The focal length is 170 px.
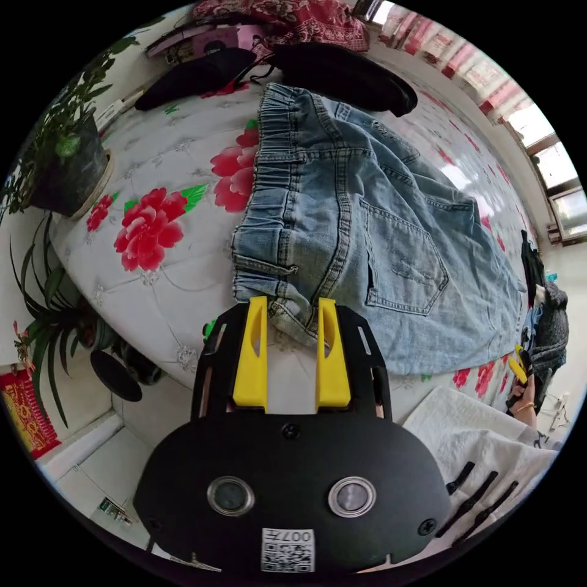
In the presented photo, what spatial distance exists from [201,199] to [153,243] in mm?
79

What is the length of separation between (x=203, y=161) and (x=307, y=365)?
0.960 ft

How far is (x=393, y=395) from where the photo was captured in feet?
0.592

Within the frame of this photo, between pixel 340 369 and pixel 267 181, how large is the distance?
0.640ft

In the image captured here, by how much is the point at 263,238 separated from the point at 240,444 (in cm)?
15.0

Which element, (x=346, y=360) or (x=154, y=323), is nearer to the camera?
(x=346, y=360)

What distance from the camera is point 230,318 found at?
96 mm

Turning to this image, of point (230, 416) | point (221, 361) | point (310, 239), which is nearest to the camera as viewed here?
point (230, 416)

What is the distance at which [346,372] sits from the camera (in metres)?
0.071

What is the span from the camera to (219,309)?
0.165m

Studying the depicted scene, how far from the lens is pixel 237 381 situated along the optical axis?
0.218ft

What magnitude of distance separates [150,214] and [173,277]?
104 millimetres

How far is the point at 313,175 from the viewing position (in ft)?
0.557

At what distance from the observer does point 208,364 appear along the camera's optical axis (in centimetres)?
7.2

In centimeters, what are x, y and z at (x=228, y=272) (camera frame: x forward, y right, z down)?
(16.9, -6.8, -2.8)

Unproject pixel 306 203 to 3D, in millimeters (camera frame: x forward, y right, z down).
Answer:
(164, 12, -100)

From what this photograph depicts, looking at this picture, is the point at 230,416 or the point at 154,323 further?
the point at 154,323

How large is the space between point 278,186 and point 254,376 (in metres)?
0.185

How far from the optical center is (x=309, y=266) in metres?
0.155

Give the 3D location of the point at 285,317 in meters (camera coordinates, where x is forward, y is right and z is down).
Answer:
(0.155, -0.009, 0.016)

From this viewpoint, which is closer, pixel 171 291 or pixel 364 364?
pixel 364 364

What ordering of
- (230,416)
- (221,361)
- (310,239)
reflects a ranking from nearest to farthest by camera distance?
1. (230,416)
2. (221,361)
3. (310,239)

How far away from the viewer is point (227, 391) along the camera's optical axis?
6.2cm
